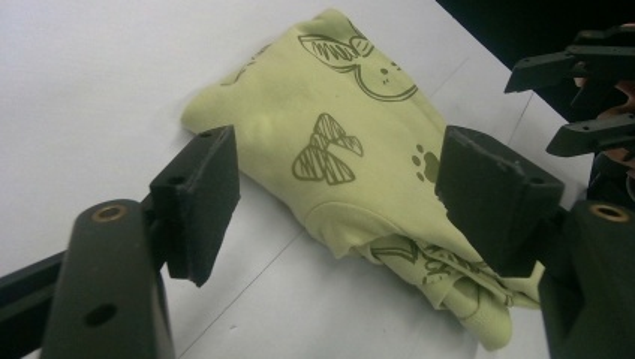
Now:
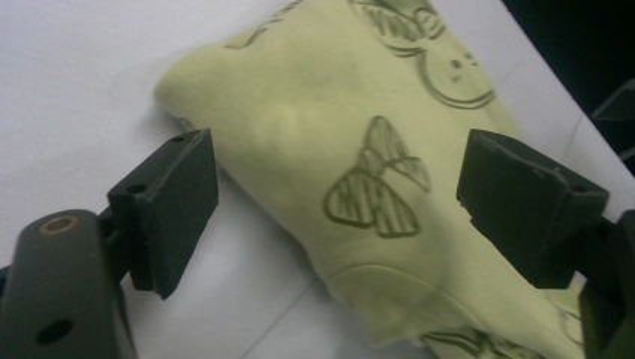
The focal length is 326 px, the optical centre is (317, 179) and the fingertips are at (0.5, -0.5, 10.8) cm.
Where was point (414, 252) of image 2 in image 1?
[352, 190]
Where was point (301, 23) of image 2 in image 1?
[268, 62]
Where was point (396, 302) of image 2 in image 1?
[345, 224]
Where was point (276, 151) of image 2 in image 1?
[259, 143]
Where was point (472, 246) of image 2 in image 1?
[392, 184]
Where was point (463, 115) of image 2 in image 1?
[393, 106]
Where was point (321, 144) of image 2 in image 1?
[287, 134]
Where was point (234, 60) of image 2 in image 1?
[227, 92]
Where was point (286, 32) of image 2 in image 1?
[258, 69]
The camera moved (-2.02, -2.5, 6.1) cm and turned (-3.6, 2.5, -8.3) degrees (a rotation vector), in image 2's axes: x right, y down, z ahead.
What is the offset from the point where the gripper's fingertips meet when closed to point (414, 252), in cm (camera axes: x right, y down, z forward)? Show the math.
In image 1: (352, 190)
Lens distortion: small
Corrected for the turn = (352, 190) rotated by (3.6, -2.5, 8.3) degrees = (337, 173)
Disparity in y = 173 - 252 = -79 px
Pixels from centre = 173 - 179 = -6 px
Depth = (focal length * move down - pixels from centre * move ahead) / disparity = (326 * (-2.5) - (-6) * 6.1) / (-79) = (-815 - (-36.6)) / (-79) = -778.4 / (-79) = 9.9 cm
Right of the camera = (x - centre x) * depth / focal length = (414 - 317) * 9.9 / 326 = 2.9 cm
Down from the camera = (y - centre y) * depth / focal length = (252 - 179) * 9.9 / 326 = 2.2 cm
From the fingertips = (right, down, depth) - fingertips = (2.9, 2.2, 9.9) - (0.5, -0.5, 10.8) = (2.4, 2.7, -0.9) cm
Between the fingers? no
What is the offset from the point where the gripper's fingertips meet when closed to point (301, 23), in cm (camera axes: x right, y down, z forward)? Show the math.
In image 1: (268, 62)
Lens distortion: small
Corrected for the turn = (268, 62) rotated by (3.6, -2.5, 8.3) degrees = (271, 30)
Disparity in x = 271 - 301 = -30 px
Pixels from centre = 271 - 317 = -46 px
Depth = (focal length * move right - pixels from centre * move ahead) / disparity = (326 * (-2.02) - (-46) * 6.1) / (-30) = (-658.52 - (-280.6)) / (-30) = -377.92 / (-30) = 12.6 cm
Right of the camera = (x - centre x) * depth / focal length = (301 - 317) * 12.6 / 326 = -0.6 cm
Down from the camera = (y - centre y) * depth / focal length = (23 - 179) * 12.6 / 326 = -6.0 cm
From the fingertips = (right, down, depth) - fingertips = (-0.6, -6.0, 12.6) - (0.5, -0.5, 10.8) = (-1.1, -5.5, 1.8) cm
Between the fingers? no
